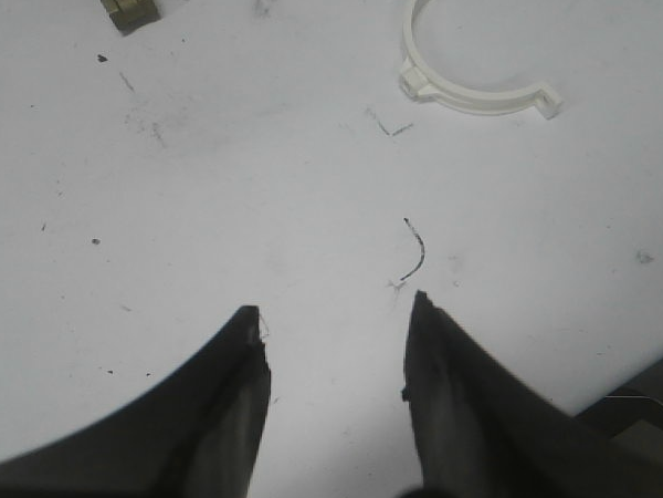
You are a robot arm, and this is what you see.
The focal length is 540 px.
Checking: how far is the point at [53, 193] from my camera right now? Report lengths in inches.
approximately 15 in

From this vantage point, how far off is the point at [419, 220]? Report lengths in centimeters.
approximately 35 cm

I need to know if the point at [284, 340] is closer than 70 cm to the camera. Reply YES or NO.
YES

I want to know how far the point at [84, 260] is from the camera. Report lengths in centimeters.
approximately 36 cm

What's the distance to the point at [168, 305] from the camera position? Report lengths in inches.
approximately 14 in

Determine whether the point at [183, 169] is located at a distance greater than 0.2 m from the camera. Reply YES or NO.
YES

